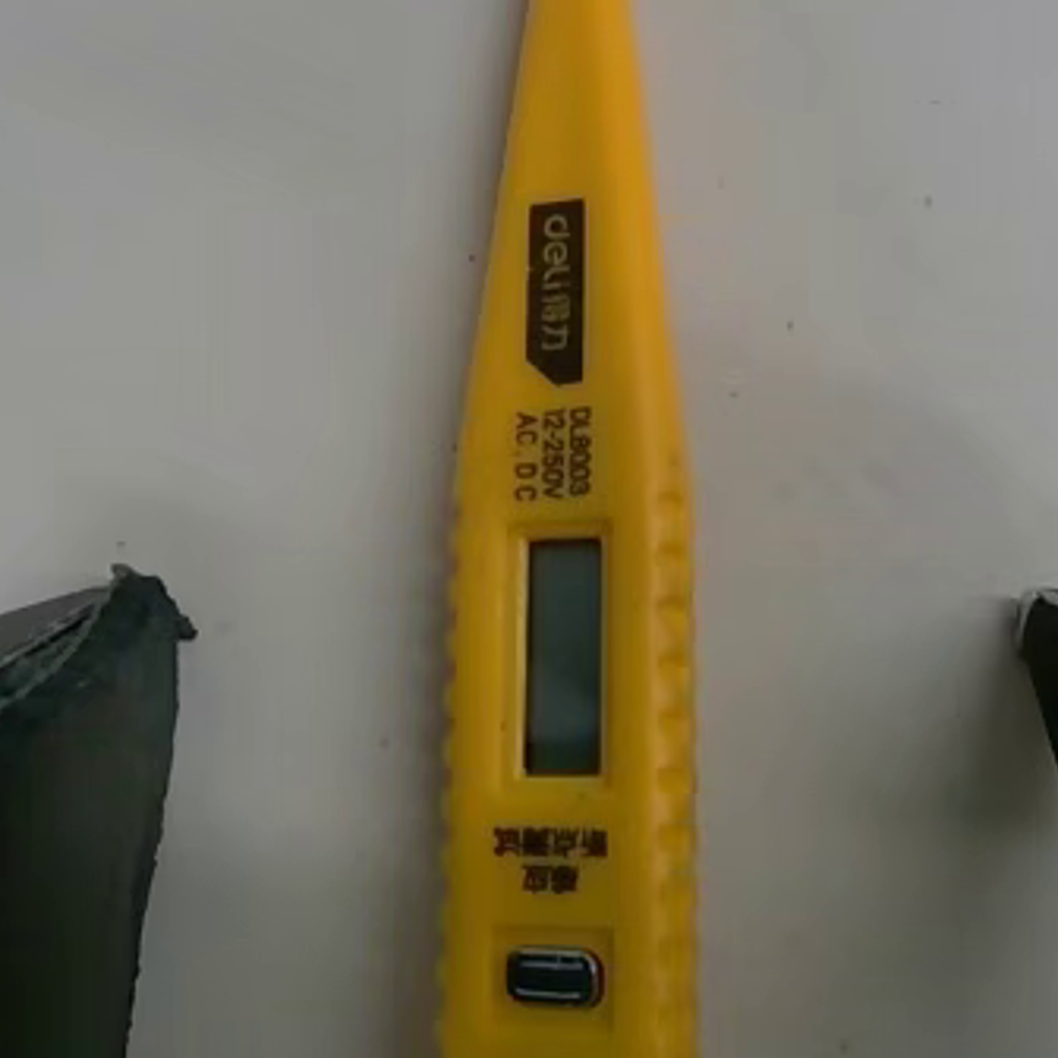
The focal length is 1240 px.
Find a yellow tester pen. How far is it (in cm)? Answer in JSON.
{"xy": [565, 760], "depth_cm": 8.7}
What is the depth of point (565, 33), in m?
0.099
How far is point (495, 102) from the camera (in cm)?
10.3
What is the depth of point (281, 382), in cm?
10.1
